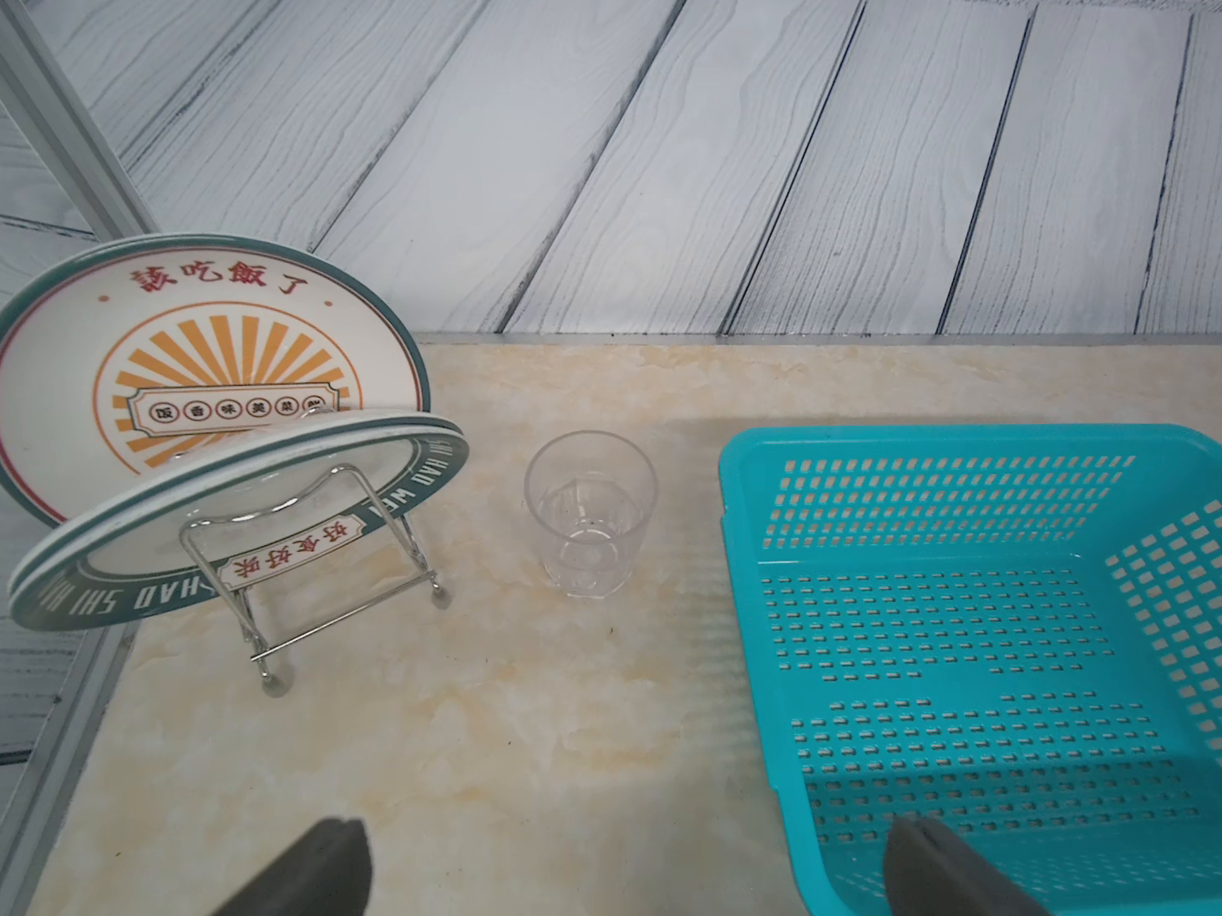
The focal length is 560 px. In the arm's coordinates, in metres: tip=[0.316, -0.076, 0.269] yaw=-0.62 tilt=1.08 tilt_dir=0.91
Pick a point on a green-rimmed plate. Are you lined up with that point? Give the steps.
Green-rimmed plate: pixel (169, 341)
Going straight down, the gripper lands at: (573, 901)
Error right in the picture ≈ -0.206 m
Error up in the picture ≈ 0.204 m
Picture right, in the arm's axes = (cos(yaw), sin(yaw)) = (cos(-0.62), sin(-0.62)) = (0.814, -0.581)
Picture up, in the arm's axes = (-sin(yaw), cos(yaw)) = (0.581, 0.814)
Move = error right * picture right + error up * picture up = -0.206 * (0.814, -0.581) + 0.204 * (0.581, 0.814) = (-0.049, 0.286) m
Target = tip + move = (0.316, -0.076) + (-0.049, 0.286) = (0.267, 0.210) m
Length of the move = sqrt((-0.049)^2 + 0.286^2) = 0.290 m
Lined up (within 0.02 m)? 0.290 >= 0.02, so no
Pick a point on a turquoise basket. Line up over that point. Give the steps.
Turquoise basket: pixel (1061, 650)
Going straight down, the gripper lands at: (573, 901)
Error right in the picture ≈ 0.338 m
Error up in the picture ≈ 0.141 m
Picture right, in the arm's axes = (cos(yaw), sin(yaw)) = (cos(-0.62), sin(-0.62)) = (0.814, -0.581)
Picture up, in the arm's axes = (-sin(yaw), cos(yaw)) = (0.581, 0.814)
Move = error right * picture right + error up * picture up = 0.338 * (0.814, -0.581) + 0.141 * (0.581, 0.814) = (0.357, -0.082) m
Target = tip + move = (0.316, -0.076) + (0.357, -0.082) = (0.673, -0.158) m
Length of the move = sqrt(0.357^2 + (-0.082)^2) = 0.366 m
Lined up already (within 0.02 m)? 0.366 >= 0.02, so no
